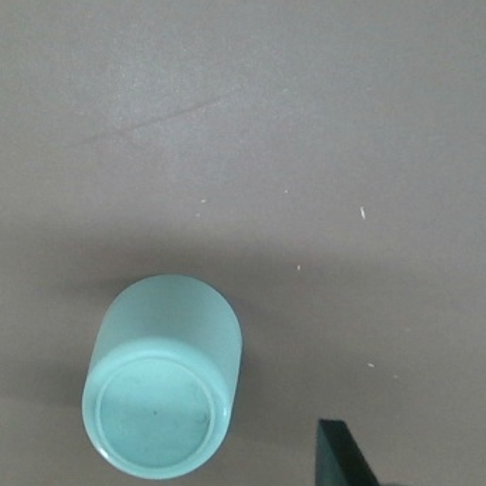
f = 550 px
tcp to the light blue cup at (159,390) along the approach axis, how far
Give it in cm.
3.8
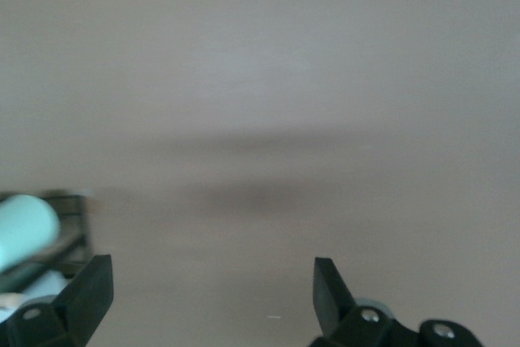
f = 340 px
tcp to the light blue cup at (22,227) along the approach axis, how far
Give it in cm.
23.1
